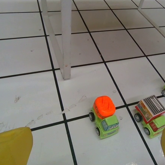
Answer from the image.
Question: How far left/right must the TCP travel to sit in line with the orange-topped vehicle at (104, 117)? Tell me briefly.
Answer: Best guess: 1.2 cm right.

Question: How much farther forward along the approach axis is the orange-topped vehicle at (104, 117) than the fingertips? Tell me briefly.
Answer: I'd say 8.5 cm.

